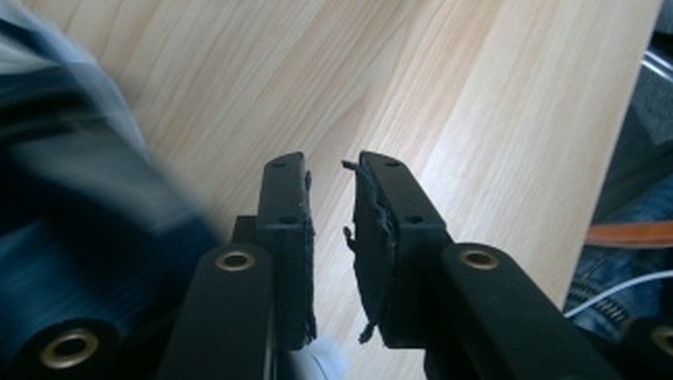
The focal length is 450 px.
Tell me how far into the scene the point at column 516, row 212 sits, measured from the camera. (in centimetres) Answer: approx. 21 centimetres
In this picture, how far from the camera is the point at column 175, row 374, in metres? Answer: approx. 0.05 metres
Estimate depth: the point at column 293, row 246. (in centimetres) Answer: approx. 8 centimetres
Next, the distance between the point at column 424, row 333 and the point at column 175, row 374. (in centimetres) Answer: approx. 5 centimetres
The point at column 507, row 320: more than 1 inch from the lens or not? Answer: yes
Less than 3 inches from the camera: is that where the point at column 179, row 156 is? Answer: no
